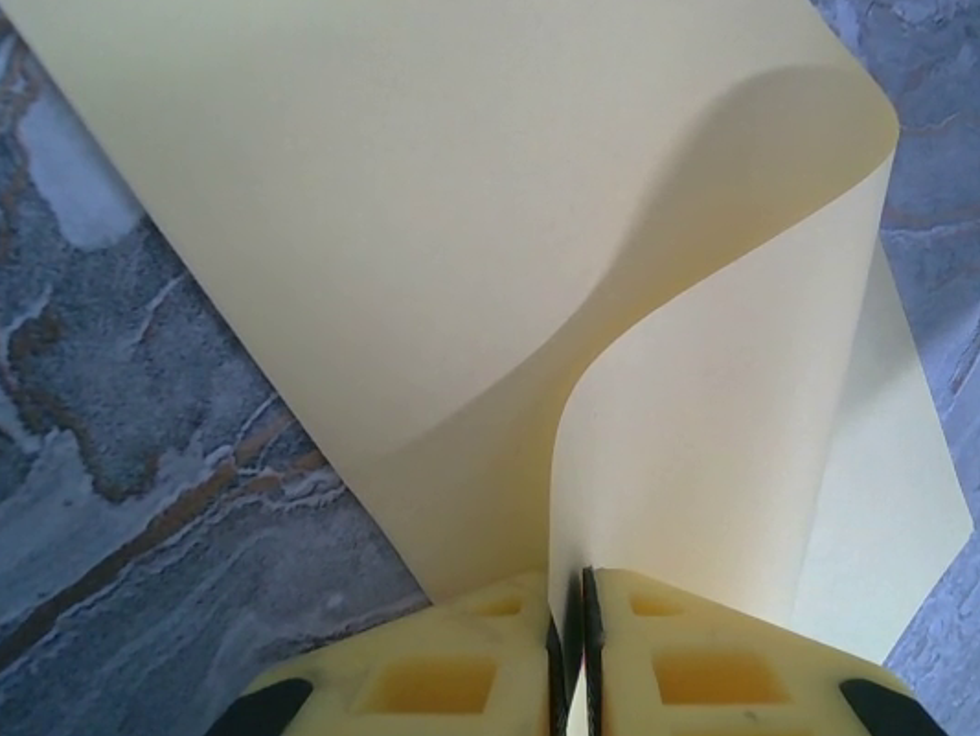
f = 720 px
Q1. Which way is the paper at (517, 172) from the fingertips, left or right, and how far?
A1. left 0.7 centimeters

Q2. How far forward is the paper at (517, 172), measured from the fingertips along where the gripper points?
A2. approximately 1.8 centimeters

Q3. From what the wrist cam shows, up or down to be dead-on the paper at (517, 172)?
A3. up

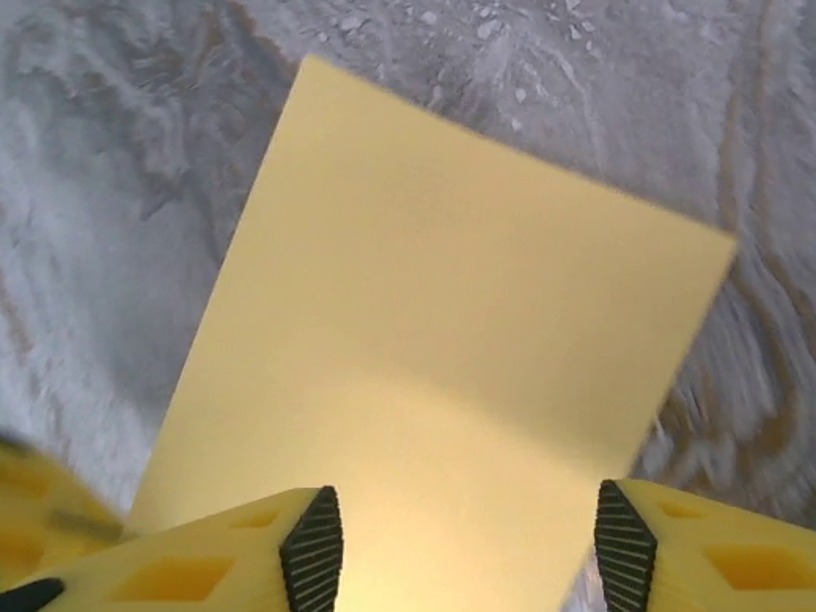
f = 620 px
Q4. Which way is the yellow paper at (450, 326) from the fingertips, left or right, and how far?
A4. left 0.3 centimeters

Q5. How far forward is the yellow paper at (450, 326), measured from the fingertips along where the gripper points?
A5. approximately 5.3 centimeters

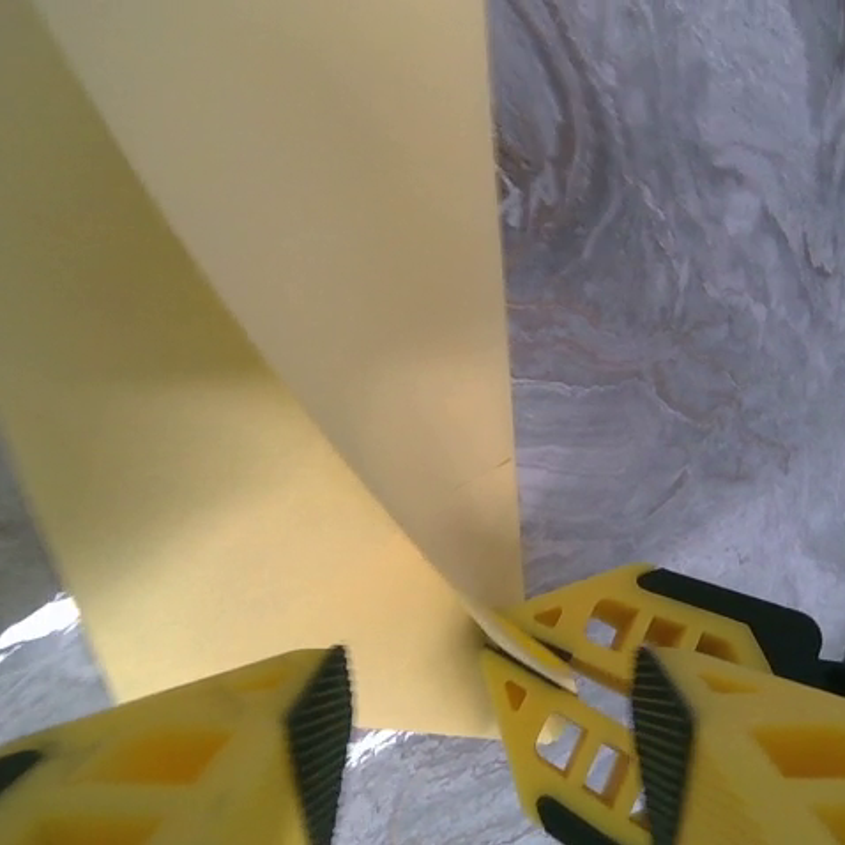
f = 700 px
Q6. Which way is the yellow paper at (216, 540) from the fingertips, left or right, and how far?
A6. left 4.6 centimeters

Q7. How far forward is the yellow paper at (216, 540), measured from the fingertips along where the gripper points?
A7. approximately 2.7 centimeters

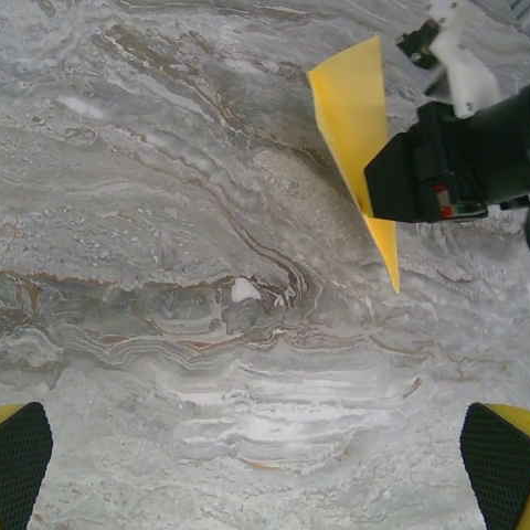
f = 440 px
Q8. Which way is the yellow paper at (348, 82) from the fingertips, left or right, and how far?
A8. right 7.1 centimeters

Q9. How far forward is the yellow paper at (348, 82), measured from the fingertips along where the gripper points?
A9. approximately 28.8 centimeters

